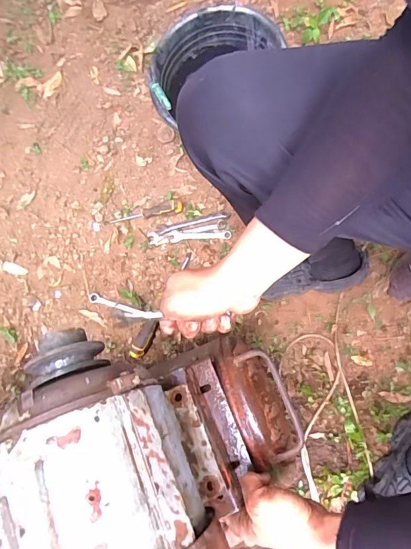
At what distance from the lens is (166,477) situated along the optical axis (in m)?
0.297

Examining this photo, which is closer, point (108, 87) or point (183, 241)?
point (183, 241)

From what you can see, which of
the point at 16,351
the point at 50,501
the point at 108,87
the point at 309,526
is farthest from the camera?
the point at 108,87

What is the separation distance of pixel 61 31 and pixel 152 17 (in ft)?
0.765

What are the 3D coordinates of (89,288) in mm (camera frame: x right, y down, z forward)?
(-255, 33, 866)

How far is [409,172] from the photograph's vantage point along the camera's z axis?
0.325 meters

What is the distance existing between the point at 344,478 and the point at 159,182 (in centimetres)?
73.9

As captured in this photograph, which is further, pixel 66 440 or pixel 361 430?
pixel 361 430

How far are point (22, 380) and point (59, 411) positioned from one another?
60.3cm

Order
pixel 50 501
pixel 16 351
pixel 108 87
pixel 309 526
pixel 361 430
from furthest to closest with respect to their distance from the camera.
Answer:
pixel 108 87 → pixel 16 351 → pixel 361 430 → pixel 309 526 → pixel 50 501

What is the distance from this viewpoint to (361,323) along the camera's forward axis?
0.741 m

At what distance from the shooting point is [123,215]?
898mm

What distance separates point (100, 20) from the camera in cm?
102.1

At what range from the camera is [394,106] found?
28.4 centimetres

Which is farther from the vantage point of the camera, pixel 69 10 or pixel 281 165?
pixel 69 10

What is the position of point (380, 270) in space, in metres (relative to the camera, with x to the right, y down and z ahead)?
(0.372, -0.008, 0.750)

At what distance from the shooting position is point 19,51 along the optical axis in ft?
3.302

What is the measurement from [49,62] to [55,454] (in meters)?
1.018

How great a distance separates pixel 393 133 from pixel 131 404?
0.307 m

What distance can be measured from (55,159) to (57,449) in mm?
816

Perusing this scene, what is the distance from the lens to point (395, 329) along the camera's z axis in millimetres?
721

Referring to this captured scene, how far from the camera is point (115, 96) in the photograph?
97.0 centimetres

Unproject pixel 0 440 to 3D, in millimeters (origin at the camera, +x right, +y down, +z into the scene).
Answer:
(-157, 130, 302)
